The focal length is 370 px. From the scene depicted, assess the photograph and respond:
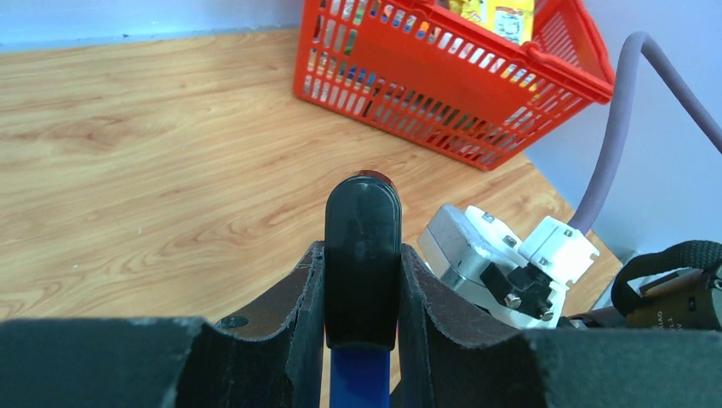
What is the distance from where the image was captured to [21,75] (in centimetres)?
44.3

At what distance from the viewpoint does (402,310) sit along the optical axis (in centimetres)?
12.0

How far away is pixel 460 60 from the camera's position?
480 millimetres

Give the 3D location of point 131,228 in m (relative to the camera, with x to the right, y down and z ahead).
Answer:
(-0.258, 0.023, 0.398)

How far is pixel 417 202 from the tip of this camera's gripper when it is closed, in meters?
0.435

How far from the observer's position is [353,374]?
13.9 centimetres

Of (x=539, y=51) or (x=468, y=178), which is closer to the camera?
(x=539, y=51)

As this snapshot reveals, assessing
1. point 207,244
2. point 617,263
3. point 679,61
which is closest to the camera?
point 207,244

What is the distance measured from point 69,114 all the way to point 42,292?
0.737 ft

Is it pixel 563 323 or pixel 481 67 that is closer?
pixel 563 323

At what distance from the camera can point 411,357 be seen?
99 mm

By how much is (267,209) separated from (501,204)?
404 millimetres

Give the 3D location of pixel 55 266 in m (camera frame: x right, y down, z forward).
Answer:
(-0.303, 0.058, 0.354)

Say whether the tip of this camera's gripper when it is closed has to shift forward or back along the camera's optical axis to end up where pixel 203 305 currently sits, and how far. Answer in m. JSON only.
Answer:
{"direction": "forward", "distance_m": 0.236}

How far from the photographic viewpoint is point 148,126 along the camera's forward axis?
1.543 feet

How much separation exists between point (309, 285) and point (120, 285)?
0.358m

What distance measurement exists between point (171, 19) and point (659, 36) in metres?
0.775

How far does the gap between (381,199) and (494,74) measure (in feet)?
1.436

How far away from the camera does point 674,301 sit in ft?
0.489

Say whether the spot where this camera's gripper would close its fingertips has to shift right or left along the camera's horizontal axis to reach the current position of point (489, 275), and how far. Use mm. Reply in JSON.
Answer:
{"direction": "right", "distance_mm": 48}

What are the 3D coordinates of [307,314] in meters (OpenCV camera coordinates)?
(-0.013, 0.024, 0.081)

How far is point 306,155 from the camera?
544mm

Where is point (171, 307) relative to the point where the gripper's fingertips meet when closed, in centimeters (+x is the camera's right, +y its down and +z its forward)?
(-19.9, 8.5, 22.4)

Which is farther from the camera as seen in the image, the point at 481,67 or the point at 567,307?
the point at 567,307

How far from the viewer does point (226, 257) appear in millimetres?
421

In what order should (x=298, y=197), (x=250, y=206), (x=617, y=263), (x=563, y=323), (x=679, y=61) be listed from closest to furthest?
(x=563, y=323), (x=250, y=206), (x=298, y=197), (x=679, y=61), (x=617, y=263)

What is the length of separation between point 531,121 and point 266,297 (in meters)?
0.561
